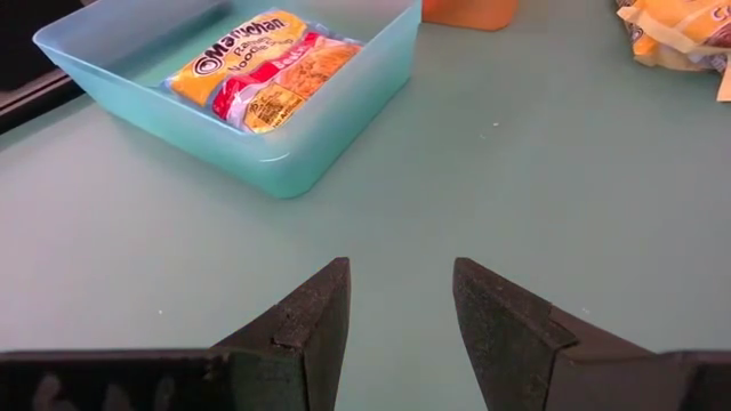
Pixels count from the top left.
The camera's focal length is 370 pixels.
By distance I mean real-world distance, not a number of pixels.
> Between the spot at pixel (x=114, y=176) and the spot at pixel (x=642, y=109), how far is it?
Roughly 40.3 centimeters.
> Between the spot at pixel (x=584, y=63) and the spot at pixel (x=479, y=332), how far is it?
Roughly 31.0 centimeters.
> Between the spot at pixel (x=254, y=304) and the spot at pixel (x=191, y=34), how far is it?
Roughly 31.9 centimeters.
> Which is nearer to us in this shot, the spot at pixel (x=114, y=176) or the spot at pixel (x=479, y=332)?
The spot at pixel (x=479, y=332).
